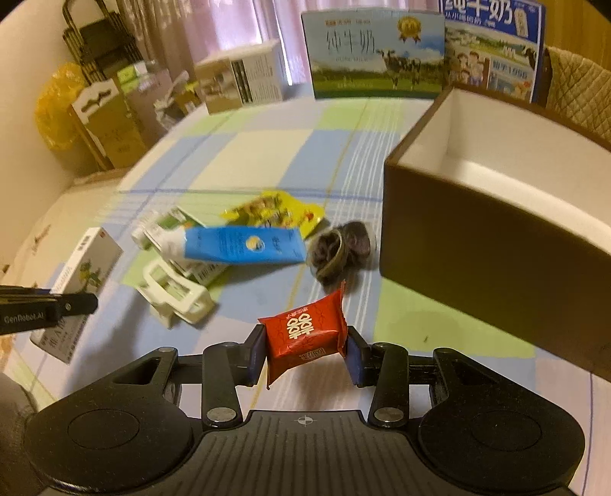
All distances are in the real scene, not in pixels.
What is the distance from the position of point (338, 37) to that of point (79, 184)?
1.540 m

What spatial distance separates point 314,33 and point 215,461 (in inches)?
23.77

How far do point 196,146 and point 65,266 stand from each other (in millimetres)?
371

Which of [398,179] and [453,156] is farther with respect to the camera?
[453,156]

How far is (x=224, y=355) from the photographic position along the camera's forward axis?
0.297ft

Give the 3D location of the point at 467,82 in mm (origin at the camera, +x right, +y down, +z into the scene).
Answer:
(345, -385, 441)

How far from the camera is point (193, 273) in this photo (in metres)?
0.251

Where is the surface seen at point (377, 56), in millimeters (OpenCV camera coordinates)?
(141, -402, 435)

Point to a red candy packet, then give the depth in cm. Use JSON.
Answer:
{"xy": [304, 338], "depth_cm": 12.6}

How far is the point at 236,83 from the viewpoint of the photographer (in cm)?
51.8

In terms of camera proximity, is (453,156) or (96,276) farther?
(453,156)

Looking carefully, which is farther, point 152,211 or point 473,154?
point 152,211

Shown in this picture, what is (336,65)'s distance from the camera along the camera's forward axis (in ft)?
1.524

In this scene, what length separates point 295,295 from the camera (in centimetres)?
25.5

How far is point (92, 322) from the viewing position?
265mm

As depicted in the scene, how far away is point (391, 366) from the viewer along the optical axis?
80mm

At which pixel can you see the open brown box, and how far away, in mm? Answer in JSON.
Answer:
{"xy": [493, 244], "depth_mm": 151}

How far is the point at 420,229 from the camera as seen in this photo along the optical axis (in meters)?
0.184

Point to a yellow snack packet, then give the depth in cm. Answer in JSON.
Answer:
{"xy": [275, 212], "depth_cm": 31.0}

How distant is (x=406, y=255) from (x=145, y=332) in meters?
0.253
